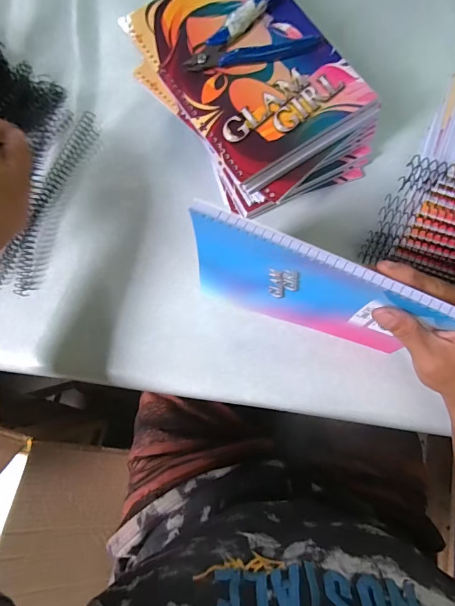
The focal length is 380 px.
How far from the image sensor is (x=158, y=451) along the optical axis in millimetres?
476

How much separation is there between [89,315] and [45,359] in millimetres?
60

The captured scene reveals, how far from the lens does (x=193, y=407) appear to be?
1.654 feet

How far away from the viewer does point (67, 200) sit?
414mm

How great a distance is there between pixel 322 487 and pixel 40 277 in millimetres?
378

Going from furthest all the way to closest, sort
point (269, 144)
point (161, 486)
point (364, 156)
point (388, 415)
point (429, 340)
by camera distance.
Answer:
1. point (161, 486)
2. point (364, 156)
3. point (388, 415)
4. point (269, 144)
5. point (429, 340)

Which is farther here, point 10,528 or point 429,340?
point 10,528

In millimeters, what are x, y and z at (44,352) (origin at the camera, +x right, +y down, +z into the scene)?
(-181, 49, 376)

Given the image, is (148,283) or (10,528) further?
(10,528)

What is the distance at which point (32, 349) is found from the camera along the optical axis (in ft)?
1.24

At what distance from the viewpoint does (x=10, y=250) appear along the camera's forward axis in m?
0.40

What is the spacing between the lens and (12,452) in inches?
18.07

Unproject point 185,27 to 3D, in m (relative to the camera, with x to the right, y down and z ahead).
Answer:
(-0.038, -0.250, 0.347)

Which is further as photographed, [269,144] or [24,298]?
[24,298]

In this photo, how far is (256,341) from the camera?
0.37 m

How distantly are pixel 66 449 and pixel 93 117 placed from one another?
1.354 feet

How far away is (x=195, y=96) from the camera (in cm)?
33.1

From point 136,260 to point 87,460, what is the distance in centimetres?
30.3

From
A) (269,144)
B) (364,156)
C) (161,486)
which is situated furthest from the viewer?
(161,486)

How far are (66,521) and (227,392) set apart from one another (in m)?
0.33

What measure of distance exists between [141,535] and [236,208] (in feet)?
1.25

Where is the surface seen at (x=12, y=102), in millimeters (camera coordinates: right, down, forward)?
(-228, -213, 411)

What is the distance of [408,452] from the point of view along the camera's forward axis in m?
0.44
